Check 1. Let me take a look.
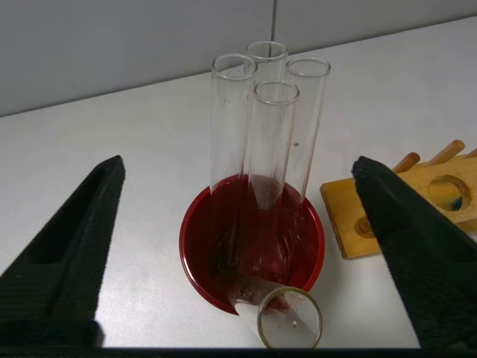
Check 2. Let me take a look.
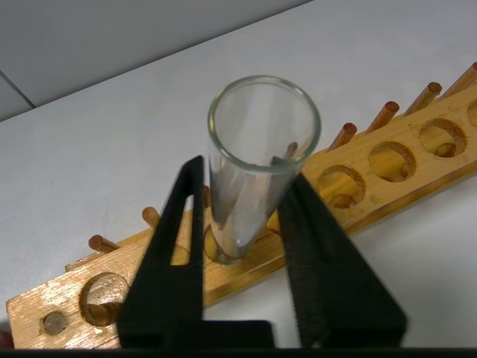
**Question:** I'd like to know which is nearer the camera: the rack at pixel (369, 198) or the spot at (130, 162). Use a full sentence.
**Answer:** Between the rack at pixel (369, 198) and the spot at (130, 162), the one closer to the camera is the rack at pixel (369, 198).

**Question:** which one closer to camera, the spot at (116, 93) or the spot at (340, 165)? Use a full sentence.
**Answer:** Measured from the camera, the closer of the spot at (116, 93) and the spot at (340, 165) is the spot at (340, 165).

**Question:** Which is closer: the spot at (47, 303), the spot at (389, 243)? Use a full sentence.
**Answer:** Comparing the spot at (47, 303) and the spot at (389, 243), the smaller distance from the camera belongs to the spot at (47, 303).

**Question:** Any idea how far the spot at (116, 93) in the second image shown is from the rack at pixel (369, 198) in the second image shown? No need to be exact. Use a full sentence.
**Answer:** distance from the spot at (116, 93) in the second image shown to the rack at pixel (369, 198) in the second image shown is roughly 0.23 metres

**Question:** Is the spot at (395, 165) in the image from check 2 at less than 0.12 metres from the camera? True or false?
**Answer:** false

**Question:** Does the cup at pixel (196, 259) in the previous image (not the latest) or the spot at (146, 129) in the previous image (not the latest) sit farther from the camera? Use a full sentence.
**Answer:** For the cup at pixel (196, 259) in the previous image (not the latest) versus the spot at (146, 129) in the previous image (not the latest), the deeper object is the spot at (146, 129) in the previous image (not the latest).

